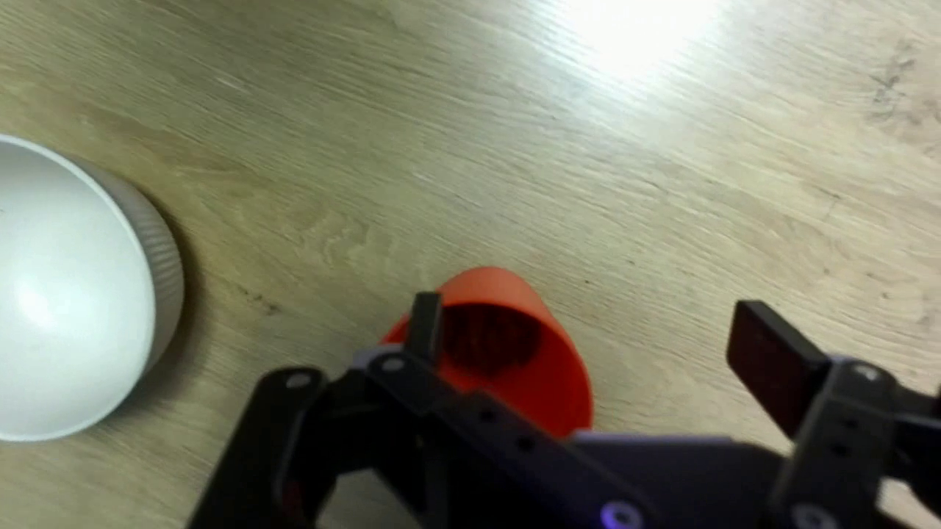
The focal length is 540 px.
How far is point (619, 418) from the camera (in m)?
0.309
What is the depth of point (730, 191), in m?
0.281
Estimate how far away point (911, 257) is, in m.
0.281
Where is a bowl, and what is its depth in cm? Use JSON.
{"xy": [74, 294], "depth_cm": 31.1}
